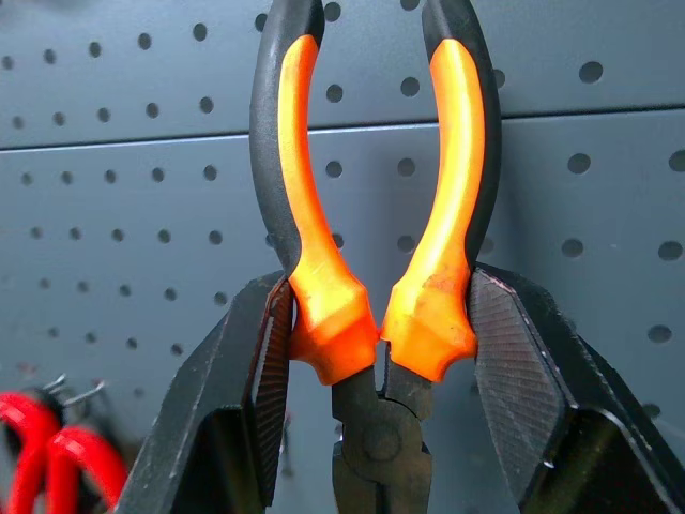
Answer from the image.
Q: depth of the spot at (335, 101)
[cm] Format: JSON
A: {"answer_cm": 15.9}
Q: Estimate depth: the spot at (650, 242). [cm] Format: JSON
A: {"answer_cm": 13.7}
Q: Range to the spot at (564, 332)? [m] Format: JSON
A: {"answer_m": 0.067}
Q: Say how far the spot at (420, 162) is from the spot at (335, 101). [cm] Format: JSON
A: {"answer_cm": 4.0}
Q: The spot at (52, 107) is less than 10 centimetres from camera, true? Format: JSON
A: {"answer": false}
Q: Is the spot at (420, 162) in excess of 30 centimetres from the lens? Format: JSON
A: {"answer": false}
